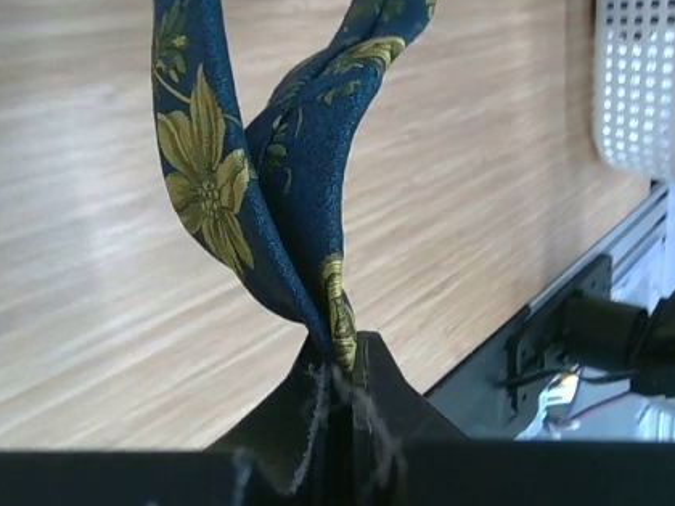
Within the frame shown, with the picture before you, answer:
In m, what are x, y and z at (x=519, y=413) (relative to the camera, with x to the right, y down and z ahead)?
(0.151, 0.133, 0.520)

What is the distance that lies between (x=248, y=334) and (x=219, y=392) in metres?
0.028

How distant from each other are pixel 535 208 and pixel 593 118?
0.103 metres

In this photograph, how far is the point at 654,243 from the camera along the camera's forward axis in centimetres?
75.6

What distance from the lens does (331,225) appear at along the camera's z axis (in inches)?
4.70

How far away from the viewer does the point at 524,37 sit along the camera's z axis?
432mm

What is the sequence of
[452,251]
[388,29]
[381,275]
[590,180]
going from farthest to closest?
[590,180], [452,251], [381,275], [388,29]

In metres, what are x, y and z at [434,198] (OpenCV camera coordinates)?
(0.059, -0.033, 0.380)

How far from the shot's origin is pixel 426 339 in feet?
1.329

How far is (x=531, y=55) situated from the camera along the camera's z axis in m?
0.445

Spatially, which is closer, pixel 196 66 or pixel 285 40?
pixel 196 66

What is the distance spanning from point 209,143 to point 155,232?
128 millimetres

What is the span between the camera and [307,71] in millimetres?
135

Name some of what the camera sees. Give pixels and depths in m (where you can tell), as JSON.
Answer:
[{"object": "basket", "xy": [662, 29], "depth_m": 0.452}, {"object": "navy tie", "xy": [204, 158]}]

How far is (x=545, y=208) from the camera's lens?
1.685 ft

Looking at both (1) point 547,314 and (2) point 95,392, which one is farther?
(1) point 547,314

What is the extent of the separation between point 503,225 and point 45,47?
344 millimetres

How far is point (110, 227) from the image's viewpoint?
0.223m
